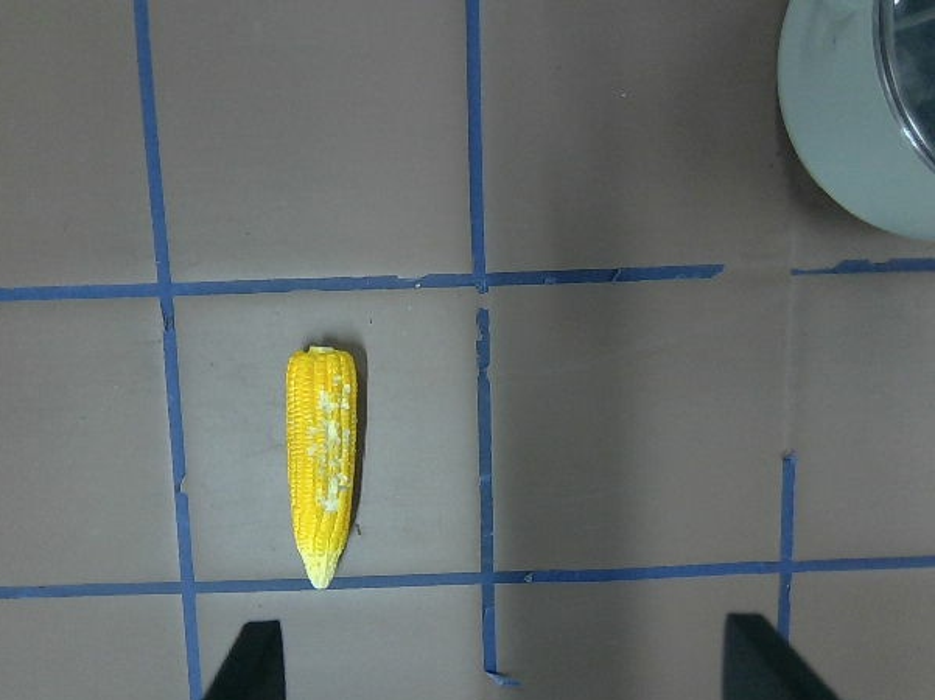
If the robot collected items in top-down order as shown in the photo, which of the corn or the lid would be collected earlier? -> the lid
Which way should a wrist camera swing, left or right, to re-center its view from the lid to the corn? -> left
If the lid rolls and bumps the corn, does the corn get pushed right or left as the camera sees it? -> left
In a NumPy image array indexed as img[row, col] with row 0 at the top, is the row index of the lid larger than that of the corn? -> no
